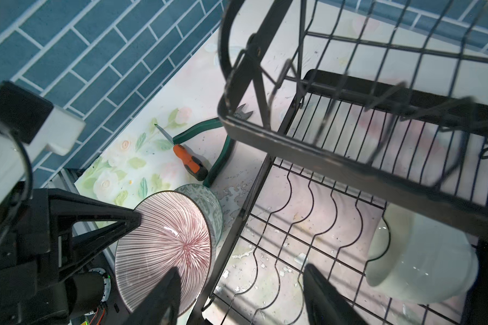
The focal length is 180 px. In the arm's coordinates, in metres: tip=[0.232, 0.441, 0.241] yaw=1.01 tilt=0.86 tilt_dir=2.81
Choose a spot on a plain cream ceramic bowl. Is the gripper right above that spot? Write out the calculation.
Plain cream ceramic bowl: at (425, 270)
Spot straight below the gripper: (272, 254)
Gap right in the image ≈ 0.144 m
Gap up in the image ≈ -0.007 m
Image right, in the arm's axes = (cos(yaw), sin(yaw)) = (cos(1.01), sin(1.01)) = (0.532, 0.847)
Image up, in the arm's axes = (-sin(yaw), cos(yaw)) = (-0.847, 0.532)
Move = gap right × image right + gap up × image up = 0.144 × (0.532, 0.847) + (-0.007) × (-0.847, 0.532) = (0.083, 0.118) m
Target = tip + move = (0.232, 0.441) + (0.083, 0.118) = (0.315, 0.559) m
Distance to move = √(0.083² + 0.118²) = 0.144 m
Lined up (within 0.02 m)? 0.144 ≥ 0.02, so no
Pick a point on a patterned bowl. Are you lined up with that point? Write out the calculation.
Patterned bowl: at (172, 239)
Spot straight below the gripper: (272, 254)
Gap right in the image ≈ -0.112 m
Gap up in the image ≈ 0.019 m
Image right, in the arm's axes = (cos(yaw), sin(yaw)) = (cos(1.01), sin(1.01)) = (0.532, 0.847)
Image up, in the arm's axes = (-sin(yaw), cos(yaw)) = (-0.847, 0.532)
Move = gap right × image right + gap up × image up = -0.112 × (0.532, 0.847) + 0.019 × (-0.847, 0.532) = (-0.076, -0.085) m
Target = tip + move = (0.232, 0.441) + (-0.076, -0.085) = (0.156, 0.356) m
Distance to move = √((-0.076)² + (-0.085)²) = 0.114 m
Lined up (within 0.02 m)? 0.114 ≥ 0.02, so no
